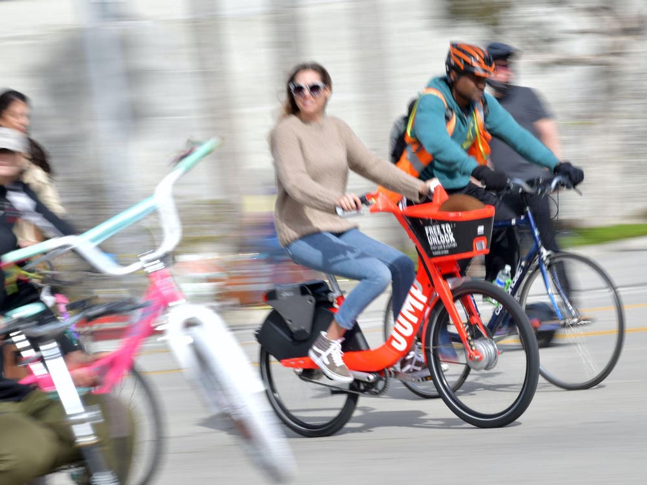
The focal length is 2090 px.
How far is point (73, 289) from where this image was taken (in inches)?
480

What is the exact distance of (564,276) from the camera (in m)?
12.1

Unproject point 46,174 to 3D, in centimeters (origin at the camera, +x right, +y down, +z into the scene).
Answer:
(-186, -46, 1400)

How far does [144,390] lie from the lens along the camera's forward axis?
32.0 ft

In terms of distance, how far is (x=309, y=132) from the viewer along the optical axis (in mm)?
11180

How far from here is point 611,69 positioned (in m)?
25.9

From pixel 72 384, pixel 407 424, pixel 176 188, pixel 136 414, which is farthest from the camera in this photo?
pixel 176 188

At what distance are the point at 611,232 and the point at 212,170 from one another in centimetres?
463

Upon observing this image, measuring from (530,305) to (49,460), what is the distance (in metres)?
5.72

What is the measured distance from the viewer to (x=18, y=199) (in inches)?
458

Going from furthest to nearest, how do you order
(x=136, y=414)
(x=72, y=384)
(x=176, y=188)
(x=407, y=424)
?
1. (x=176, y=188)
2. (x=407, y=424)
3. (x=136, y=414)
4. (x=72, y=384)

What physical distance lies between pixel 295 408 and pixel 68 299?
217 cm

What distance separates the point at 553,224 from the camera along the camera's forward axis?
12694 millimetres

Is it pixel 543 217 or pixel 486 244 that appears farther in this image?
pixel 543 217

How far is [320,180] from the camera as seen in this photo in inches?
441

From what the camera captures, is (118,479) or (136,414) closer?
(118,479)

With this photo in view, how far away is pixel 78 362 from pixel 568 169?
431 cm

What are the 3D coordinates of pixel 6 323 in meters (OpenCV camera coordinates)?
(-1.05, 0.27, 6.88)

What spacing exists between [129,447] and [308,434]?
12.4 ft

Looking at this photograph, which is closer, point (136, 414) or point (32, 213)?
point (136, 414)

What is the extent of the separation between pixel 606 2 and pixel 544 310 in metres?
14.3

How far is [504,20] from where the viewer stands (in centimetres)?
2587

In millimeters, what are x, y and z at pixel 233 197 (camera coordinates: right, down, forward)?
(-946, -470, 21907)
